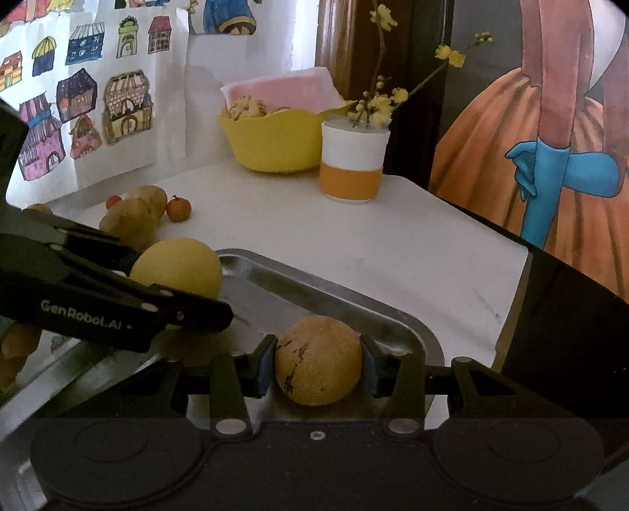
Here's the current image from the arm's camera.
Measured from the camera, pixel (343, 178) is 33.5 cm away.
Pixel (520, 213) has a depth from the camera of 49.6 cm.
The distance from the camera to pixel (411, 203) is 37.0 cm.
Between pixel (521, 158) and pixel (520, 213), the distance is 11.5 cm.
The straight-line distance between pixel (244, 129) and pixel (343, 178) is 14.7 cm.
